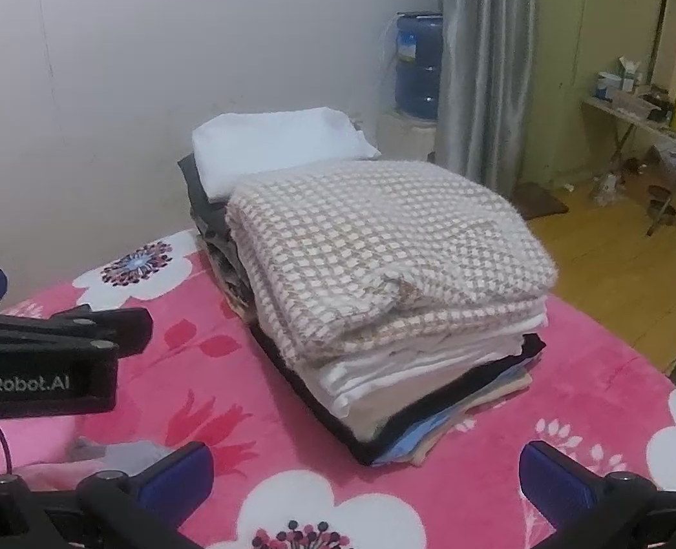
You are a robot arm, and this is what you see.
camera depth of the unfolded grey cloth seen at (x=130, y=452):
0.43 m.
the surface at (x=556, y=177) distance to camera:
1.82 m.
the surface at (x=150, y=18) depth (from camera):
1.09 m.
